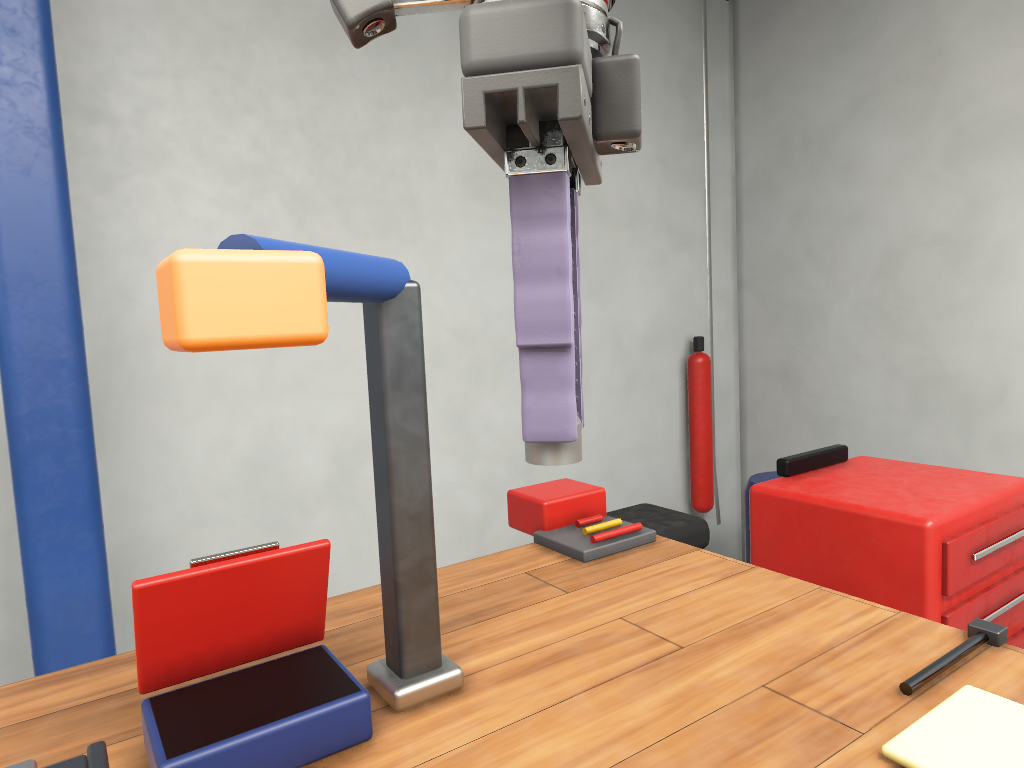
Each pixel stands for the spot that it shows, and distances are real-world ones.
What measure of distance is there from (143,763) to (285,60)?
6.373ft

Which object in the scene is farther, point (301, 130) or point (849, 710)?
point (301, 130)

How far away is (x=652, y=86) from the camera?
2.938m

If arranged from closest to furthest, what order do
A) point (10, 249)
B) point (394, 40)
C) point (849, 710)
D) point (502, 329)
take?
1. point (849, 710)
2. point (10, 249)
3. point (394, 40)
4. point (502, 329)

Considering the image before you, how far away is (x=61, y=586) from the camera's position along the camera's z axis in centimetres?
149.7

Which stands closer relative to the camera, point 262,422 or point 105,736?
point 105,736

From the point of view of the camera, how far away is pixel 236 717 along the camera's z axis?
740mm

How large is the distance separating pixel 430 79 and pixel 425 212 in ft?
1.490

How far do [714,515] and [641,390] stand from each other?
798 millimetres

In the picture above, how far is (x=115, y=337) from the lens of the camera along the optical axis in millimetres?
1861

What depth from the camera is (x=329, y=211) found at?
2.175 meters

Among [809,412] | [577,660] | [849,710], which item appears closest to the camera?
[849,710]

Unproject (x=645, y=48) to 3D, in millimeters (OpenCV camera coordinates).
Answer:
(567, -1424, 2905)

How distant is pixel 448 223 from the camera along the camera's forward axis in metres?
2.416

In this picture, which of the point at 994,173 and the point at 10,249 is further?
the point at 994,173

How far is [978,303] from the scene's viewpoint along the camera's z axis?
8.106 ft

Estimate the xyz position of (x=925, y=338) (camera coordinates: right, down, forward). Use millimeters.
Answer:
(1589, -175, 2630)

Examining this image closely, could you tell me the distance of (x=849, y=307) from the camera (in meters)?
2.867

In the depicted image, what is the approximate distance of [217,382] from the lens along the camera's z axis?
201.2cm

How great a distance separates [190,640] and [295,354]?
1.427 metres

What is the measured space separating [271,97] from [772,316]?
2.296 m

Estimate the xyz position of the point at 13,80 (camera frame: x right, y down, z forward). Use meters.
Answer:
(-1.025, -0.624, 1.408)

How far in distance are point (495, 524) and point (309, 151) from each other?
1453 mm
